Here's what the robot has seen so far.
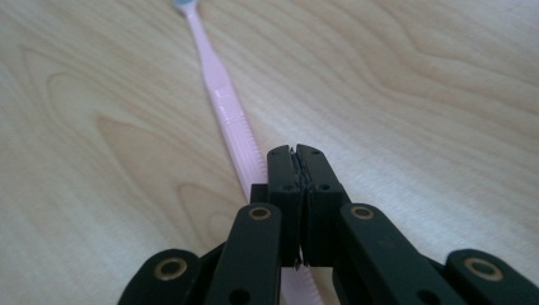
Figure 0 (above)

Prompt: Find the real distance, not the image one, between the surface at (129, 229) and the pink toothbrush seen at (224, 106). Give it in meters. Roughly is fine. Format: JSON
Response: {"estimate_m": 0.07}

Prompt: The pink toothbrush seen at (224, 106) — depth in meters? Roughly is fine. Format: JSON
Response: {"estimate_m": 0.13}

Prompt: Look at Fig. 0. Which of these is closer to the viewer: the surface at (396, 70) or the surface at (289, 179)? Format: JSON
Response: {"estimate": "surface at (289, 179)"}

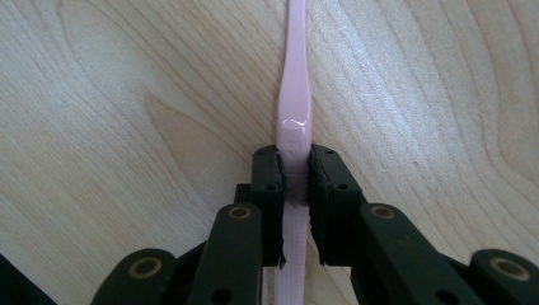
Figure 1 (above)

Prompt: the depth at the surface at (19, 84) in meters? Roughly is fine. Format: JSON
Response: {"estimate_m": 0.10}

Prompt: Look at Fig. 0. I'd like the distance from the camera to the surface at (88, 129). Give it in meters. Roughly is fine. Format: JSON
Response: {"estimate_m": 0.14}

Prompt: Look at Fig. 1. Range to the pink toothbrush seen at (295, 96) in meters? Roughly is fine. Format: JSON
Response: {"estimate_m": 0.10}

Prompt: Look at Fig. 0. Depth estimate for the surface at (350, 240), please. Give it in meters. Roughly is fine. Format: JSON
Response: {"estimate_m": 0.06}

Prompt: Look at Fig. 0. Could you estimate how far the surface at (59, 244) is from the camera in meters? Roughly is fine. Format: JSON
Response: {"estimate_m": 0.12}

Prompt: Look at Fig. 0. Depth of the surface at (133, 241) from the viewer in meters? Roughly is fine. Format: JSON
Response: {"estimate_m": 0.12}

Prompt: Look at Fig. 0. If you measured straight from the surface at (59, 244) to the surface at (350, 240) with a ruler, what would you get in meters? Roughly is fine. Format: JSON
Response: {"estimate_m": 0.13}

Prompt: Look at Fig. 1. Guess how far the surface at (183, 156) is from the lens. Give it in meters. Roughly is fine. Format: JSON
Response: {"estimate_m": 0.11}

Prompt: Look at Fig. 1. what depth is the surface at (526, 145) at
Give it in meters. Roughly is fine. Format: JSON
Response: {"estimate_m": 0.11}

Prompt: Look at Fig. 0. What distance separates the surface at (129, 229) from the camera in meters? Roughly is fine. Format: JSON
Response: {"estimate_m": 0.12}

